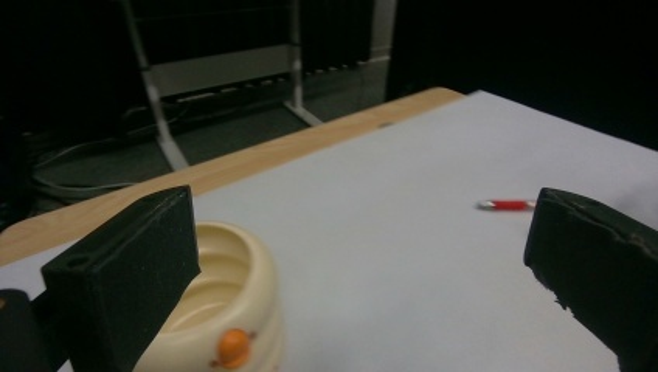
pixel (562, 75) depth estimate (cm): 105.2
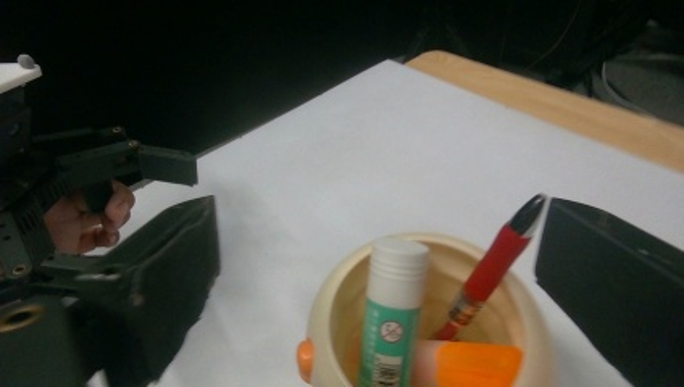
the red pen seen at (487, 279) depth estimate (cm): 14.6
